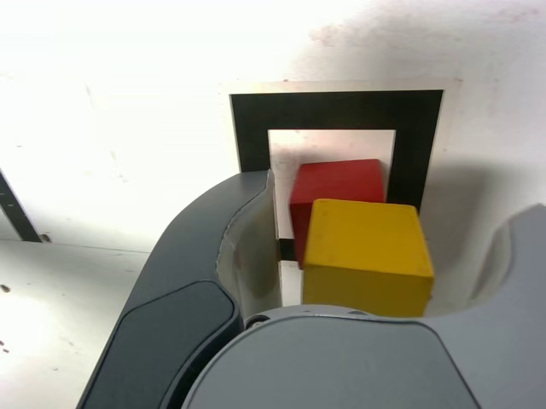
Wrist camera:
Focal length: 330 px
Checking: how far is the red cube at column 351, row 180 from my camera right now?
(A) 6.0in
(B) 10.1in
A
